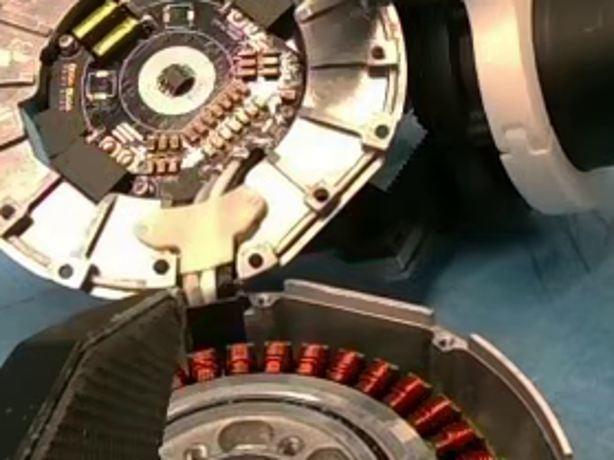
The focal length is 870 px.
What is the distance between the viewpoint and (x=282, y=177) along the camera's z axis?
171 millimetres

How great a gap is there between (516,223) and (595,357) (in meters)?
0.043

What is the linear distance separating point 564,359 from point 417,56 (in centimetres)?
7.1

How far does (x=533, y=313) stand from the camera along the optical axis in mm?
185

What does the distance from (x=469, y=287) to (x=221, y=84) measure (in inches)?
2.75

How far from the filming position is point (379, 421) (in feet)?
0.458

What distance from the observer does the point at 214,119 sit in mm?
179

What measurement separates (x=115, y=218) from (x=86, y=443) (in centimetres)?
9.5

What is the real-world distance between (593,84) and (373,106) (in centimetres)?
4.3

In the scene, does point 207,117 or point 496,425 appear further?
point 207,117

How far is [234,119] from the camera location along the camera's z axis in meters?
0.178

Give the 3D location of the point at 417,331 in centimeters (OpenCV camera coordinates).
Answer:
(1.9, 1.7, 15.1)

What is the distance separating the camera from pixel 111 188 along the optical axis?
176 mm

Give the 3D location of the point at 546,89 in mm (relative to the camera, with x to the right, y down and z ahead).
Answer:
(47, -28, 168)

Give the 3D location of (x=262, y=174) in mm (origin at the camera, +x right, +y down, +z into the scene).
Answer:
(-8, -11, 172)

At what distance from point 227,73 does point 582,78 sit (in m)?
0.073

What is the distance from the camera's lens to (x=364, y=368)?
0.153 m

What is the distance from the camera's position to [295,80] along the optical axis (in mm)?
181

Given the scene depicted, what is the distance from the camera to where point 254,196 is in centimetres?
16.8

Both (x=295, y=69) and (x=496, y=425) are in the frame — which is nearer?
(x=496, y=425)
